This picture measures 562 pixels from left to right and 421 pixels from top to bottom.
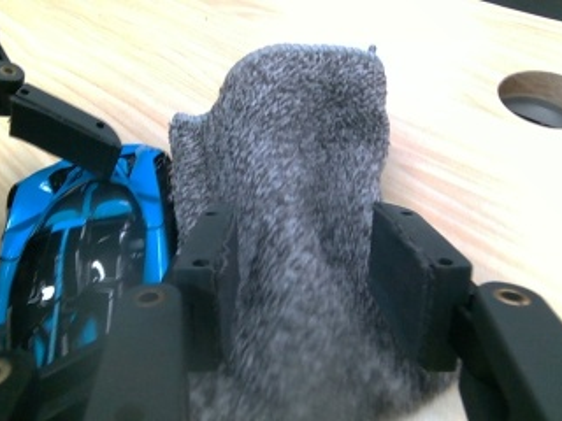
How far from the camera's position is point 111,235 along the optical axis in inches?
5.14

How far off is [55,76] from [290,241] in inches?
8.83

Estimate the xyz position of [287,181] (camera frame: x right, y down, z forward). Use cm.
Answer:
(0.2, -0.9, 11.8)

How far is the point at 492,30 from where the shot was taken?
0.244 meters

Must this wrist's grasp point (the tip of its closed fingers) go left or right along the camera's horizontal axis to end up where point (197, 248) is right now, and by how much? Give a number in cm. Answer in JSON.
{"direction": "left", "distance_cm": 2.3}

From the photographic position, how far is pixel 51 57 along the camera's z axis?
25.7cm

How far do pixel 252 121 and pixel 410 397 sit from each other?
0.091 meters

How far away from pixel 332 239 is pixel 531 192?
4.32 inches

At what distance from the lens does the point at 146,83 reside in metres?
0.233

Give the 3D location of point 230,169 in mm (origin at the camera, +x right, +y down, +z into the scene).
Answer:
(-16, -13, 122)

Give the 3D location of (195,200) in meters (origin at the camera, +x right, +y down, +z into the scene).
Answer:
(-0.031, -0.003, 0.137)

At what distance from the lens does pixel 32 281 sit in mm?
118

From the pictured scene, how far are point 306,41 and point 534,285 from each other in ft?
0.624

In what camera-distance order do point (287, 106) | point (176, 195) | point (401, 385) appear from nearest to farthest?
point (401, 385) → point (287, 106) → point (176, 195)

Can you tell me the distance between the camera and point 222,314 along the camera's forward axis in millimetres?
73

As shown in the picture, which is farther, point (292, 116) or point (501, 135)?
point (501, 135)

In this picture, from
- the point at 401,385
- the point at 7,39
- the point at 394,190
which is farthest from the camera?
the point at 7,39

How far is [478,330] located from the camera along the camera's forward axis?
0.211ft

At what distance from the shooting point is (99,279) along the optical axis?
0.118 metres

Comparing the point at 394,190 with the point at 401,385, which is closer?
the point at 401,385

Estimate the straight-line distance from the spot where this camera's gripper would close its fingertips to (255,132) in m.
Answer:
0.036

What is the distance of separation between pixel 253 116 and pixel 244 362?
0.244 feet

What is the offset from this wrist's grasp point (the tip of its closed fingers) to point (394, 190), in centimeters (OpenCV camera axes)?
(4.5, -1.6, 6.1)

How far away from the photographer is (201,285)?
0.227 ft

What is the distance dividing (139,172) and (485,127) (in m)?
0.168

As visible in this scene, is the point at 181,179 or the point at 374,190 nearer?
the point at 374,190

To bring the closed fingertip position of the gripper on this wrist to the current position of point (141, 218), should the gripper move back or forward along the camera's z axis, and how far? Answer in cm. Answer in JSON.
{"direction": "forward", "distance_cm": 3.0}
